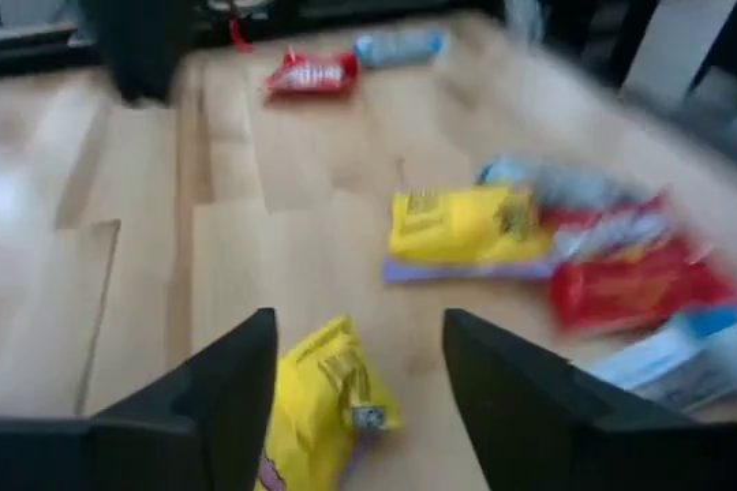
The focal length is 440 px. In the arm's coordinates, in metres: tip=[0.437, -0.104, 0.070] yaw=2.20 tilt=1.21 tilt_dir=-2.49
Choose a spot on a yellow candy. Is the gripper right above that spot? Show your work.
Yellow candy: at (321, 401)
Going straight down, the gripper lands at: (362, 460)
Offset right in the picture ~ -0.013 m
Offset up in the picture ~ 0.011 m
Picture right, in the arm's axes = (cos(yaw), sin(yaw)) = (cos(2.20), sin(2.20)) = (-0.589, 0.808)
Picture up, in the arm's axes = (-sin(yaw), cos(yaw)) = (-0.808, -0.589)
Move = offset right * picture right + offset up * picture up = -0.013 * (-0.589, 0.808) + 0.011 * (-0.808, -0.589) = (-0.001, -0.017) m
Target = tip + move = (0.437, -0.104) + (-0.001, -0.017) = (0.436, -0.121) m
Distance to move = sqrt((-0.001)**2 + (-0.017)**2) = 0.017 m
Lined up (within 0.02 m)? 0.017 < 0.02, so yes
